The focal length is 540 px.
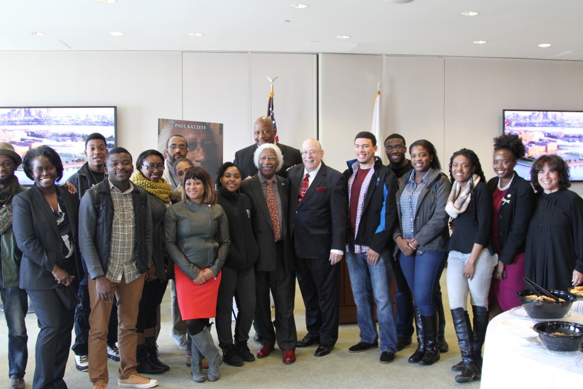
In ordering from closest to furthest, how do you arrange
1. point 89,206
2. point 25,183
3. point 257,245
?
point 89,206 → point 257,245 → point 25,183

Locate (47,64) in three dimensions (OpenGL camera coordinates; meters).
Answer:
(-3.31, 1.77, -7.30)

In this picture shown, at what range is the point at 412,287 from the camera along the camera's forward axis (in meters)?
4.01

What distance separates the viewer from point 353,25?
6104 mm

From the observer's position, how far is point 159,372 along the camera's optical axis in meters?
3.86

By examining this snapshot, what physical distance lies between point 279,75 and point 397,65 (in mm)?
1721

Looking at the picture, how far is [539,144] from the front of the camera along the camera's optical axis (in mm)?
8181

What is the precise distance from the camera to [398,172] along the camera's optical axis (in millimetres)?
4629

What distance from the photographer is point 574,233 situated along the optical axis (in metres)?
3.38

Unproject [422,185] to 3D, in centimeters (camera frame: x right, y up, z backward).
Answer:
(95, 6, -392)

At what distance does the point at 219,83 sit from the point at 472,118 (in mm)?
3768

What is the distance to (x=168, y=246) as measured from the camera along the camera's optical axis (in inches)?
143

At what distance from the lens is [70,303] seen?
3.27 m

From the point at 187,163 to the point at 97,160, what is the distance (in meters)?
0.65

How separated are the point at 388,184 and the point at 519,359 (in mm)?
2020

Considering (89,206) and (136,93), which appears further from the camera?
(136,93)

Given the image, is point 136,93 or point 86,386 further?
point 136,93

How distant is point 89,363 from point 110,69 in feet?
16.3

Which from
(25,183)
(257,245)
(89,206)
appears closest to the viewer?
(89,206)

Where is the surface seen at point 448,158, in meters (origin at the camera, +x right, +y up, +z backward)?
(2.34, 0.53, -8.06)

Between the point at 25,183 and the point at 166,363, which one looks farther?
the point at 25,183

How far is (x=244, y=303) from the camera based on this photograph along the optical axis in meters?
3.99

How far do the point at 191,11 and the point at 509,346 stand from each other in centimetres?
452
